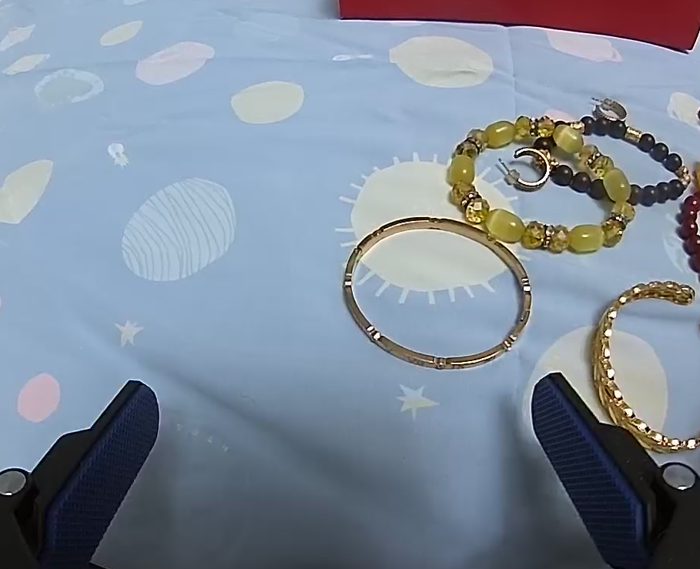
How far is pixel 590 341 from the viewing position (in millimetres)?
139

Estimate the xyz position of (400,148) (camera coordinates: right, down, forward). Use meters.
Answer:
(0.021, -0.055, 0.189)

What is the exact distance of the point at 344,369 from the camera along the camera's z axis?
0.463ft

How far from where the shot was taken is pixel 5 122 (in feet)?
0.762

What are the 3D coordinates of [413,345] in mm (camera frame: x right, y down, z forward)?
(20, 19, 144)

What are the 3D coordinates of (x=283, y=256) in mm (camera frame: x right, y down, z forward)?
(-23, -10, 164)

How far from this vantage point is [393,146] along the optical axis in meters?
0.189

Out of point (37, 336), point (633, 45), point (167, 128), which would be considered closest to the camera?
point (37, 336)

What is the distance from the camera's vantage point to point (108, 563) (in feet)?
0.364

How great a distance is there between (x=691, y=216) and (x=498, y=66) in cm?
12.3

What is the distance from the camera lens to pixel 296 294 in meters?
0.156

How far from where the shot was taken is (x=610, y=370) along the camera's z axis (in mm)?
128

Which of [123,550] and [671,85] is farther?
[671,85]

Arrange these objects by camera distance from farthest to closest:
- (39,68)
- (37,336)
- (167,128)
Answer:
(39,68) > (167,128) > (37,336)

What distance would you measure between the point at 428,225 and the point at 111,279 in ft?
0.393

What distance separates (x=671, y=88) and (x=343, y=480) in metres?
0.259

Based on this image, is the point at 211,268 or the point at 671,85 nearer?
the point at 211,268

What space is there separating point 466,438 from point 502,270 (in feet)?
0.193

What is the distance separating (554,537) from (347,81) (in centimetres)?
20.8

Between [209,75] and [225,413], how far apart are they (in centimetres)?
18.1

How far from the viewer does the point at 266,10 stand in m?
0.267

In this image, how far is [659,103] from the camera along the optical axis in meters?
0.199

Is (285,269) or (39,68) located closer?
(285,269)
